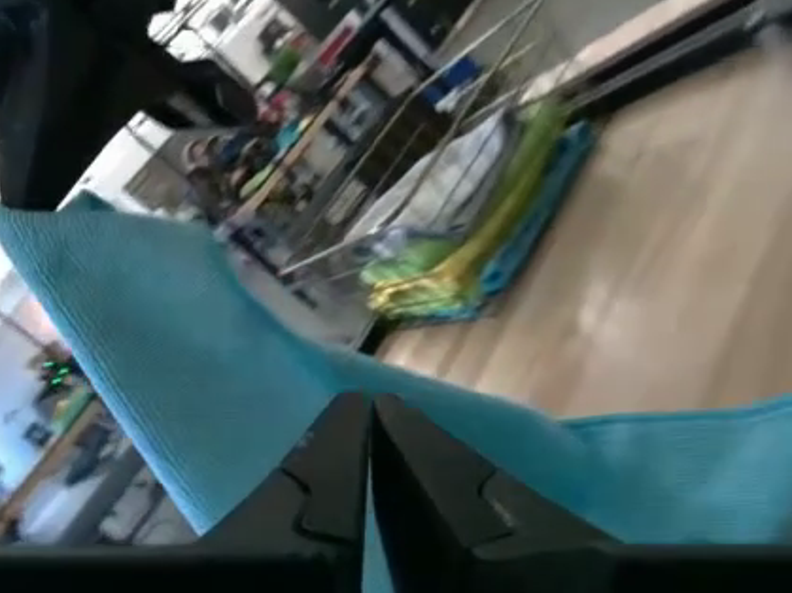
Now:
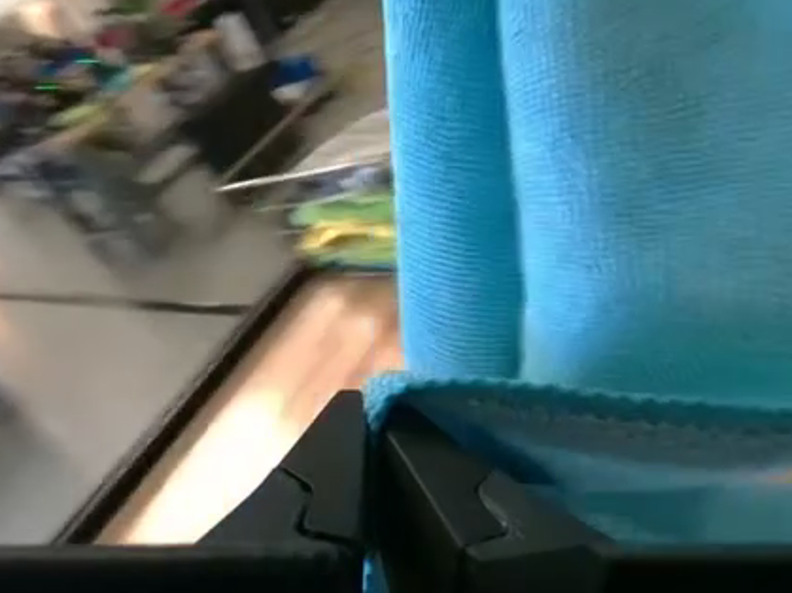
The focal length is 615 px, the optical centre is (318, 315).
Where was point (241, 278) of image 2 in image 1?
hidden
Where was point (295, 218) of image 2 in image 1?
[361, 281]
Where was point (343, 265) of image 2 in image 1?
[408, 316]
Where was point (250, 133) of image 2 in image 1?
[415, 152]
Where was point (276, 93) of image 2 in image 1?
[439, 105]
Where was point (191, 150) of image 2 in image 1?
[362, 184]
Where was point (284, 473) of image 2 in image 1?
on the gripper
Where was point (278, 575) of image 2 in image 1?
on the gripper
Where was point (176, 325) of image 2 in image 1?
hidden
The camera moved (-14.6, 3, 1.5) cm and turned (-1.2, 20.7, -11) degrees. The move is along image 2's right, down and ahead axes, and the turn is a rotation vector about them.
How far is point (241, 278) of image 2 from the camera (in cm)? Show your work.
Match in image 1: hidden, so can't triangulate
Estimated depth ≈ 286.1 cm
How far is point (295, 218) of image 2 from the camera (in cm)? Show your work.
Match in image 1: (361, 281)
Lens distortion: small
Without the rotation = (361, 281) rotated by (1.2, -20.7, 11) degrees = (142, 254)
Disparity in x = 142 - 295 = -153 px
Pixels from centre = 142 - 318 = -176 px
Depth = (focal length * move right - pixels from centre * move ahead) / disparity = (615 * (-14.6) - (-176) * 1.5) / (-153) = (-8979 - (-264)) / (-153) = -8715 / (-153) = 57.0 cm
